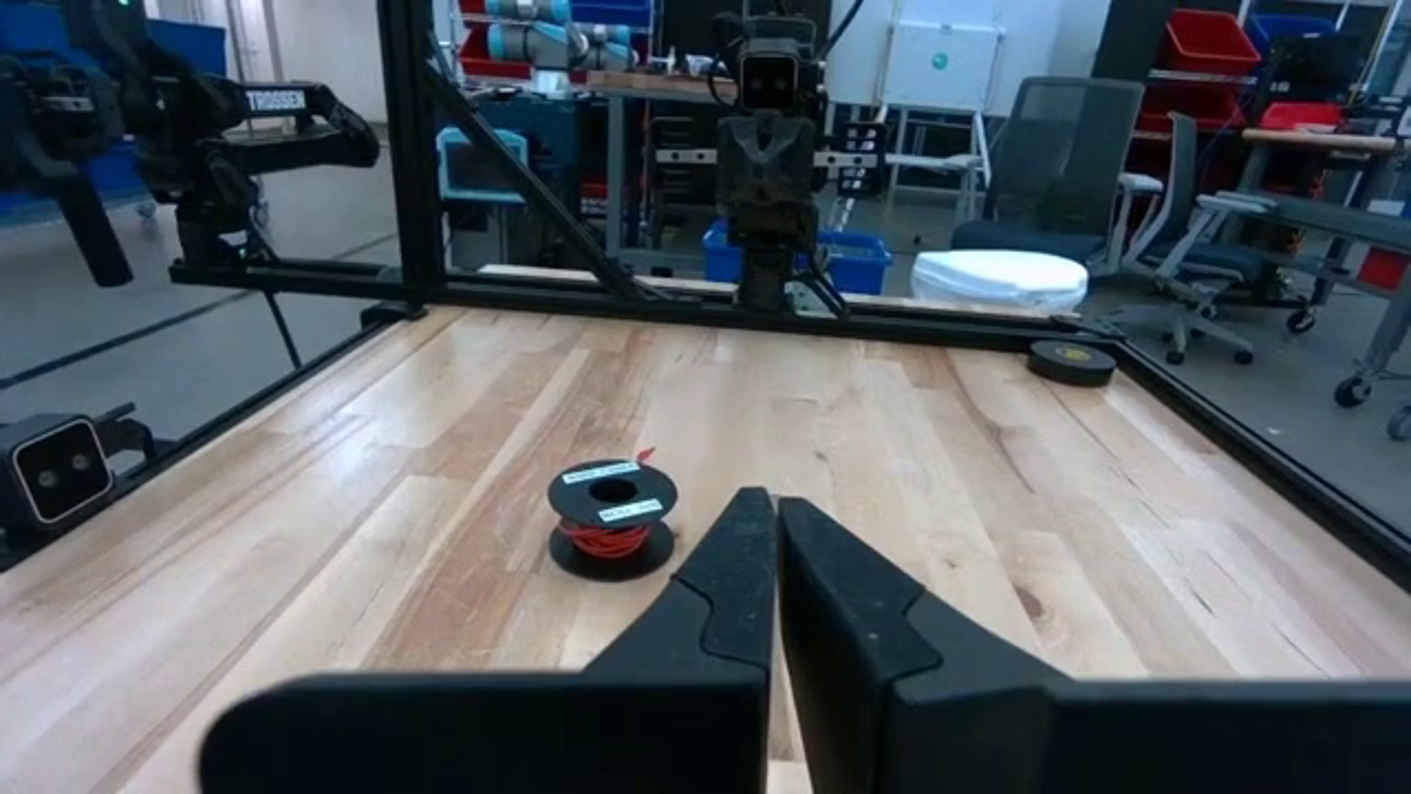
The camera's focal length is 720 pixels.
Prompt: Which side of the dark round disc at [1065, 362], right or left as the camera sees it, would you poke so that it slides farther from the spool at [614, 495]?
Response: Left

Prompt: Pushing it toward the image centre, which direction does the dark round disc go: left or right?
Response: Left

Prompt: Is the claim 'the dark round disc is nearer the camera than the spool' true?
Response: No

